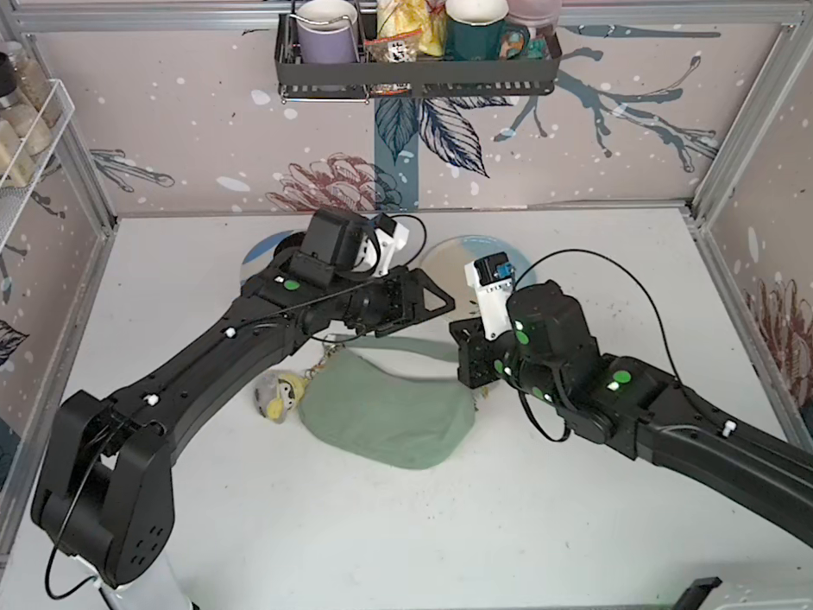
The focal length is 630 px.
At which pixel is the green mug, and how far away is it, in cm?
(478, 23), 81.2 cm
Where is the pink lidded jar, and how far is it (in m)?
(535, 8), 0.860 m
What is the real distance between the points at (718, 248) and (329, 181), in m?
0.78
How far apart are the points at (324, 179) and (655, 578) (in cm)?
84.7
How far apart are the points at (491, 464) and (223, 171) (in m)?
0.73
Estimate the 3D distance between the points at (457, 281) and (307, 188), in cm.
35.6
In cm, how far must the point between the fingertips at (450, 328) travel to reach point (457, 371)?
9.0
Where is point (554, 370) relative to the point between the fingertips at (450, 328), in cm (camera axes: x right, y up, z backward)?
7.3, -1.8, 20.9
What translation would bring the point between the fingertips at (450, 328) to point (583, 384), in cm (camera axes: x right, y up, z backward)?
10.6, -3.4, 19.4
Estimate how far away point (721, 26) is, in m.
1.01
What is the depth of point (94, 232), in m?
1.26
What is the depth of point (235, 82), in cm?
107.8
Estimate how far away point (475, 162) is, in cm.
122.7
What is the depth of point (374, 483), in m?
0.89
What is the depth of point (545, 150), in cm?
121.7
